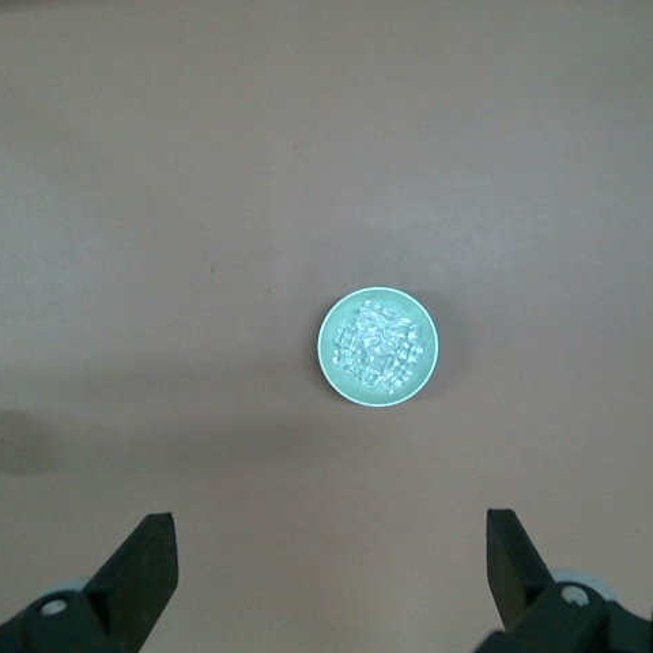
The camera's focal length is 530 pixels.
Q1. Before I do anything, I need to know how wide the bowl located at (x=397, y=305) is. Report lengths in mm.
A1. 137 mm

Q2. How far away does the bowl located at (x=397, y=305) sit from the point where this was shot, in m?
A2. 0.615 m

